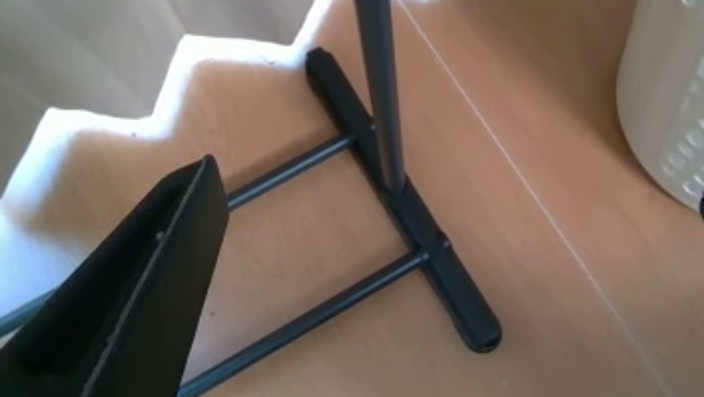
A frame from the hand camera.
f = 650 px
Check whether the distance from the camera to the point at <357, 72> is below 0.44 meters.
no
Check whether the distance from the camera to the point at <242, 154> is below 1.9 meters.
yes
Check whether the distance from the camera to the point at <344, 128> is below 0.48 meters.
no
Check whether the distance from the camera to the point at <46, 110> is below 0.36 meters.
no
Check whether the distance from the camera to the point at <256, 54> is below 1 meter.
yes
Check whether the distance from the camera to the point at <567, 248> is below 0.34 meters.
no
